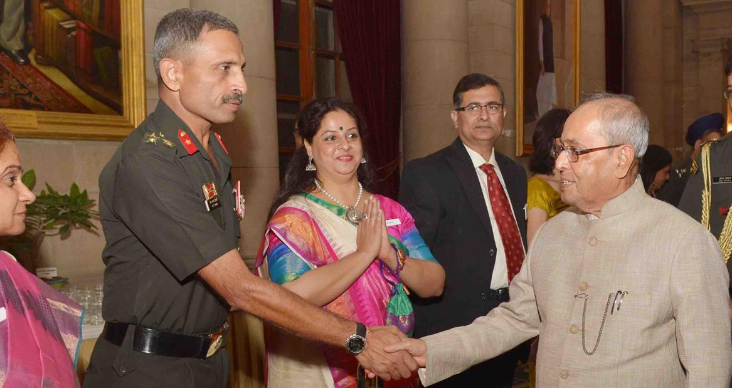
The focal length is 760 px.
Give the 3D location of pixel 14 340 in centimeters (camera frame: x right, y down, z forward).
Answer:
(-81, 34, 181)

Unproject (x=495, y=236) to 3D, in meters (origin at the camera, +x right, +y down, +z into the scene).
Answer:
(0.58, 0.19, 3.38)

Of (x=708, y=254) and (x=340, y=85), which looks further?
(x=340, y=85)

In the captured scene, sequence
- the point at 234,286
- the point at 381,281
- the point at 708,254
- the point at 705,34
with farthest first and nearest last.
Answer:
the point at 705,34 > the point at 381,281 > the point at 234,286 > the point at 708,254

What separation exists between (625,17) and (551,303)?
453 inches

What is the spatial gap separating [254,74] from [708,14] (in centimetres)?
1014

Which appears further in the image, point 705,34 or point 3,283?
point 705,34

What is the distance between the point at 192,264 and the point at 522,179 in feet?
6.50

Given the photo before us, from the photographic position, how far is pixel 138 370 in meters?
2.17

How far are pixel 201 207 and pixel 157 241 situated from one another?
0.52 ft

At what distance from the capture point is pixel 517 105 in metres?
8.08

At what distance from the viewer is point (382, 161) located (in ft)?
23.0

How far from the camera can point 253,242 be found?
5.26 m

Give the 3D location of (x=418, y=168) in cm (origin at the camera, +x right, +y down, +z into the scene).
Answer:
(23, -11, 337)

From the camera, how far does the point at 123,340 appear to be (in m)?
2.20

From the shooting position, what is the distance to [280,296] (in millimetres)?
2265

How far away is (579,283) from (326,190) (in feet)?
3.69

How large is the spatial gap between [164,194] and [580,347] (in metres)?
1.20

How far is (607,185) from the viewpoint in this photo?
6.50 ft

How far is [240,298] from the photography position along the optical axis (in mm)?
2210

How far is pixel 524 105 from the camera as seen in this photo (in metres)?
8.39

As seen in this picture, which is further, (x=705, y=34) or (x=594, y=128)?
(x=705, y=34)

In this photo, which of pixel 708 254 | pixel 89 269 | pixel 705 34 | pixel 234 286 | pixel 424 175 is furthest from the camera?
pixel 705 34
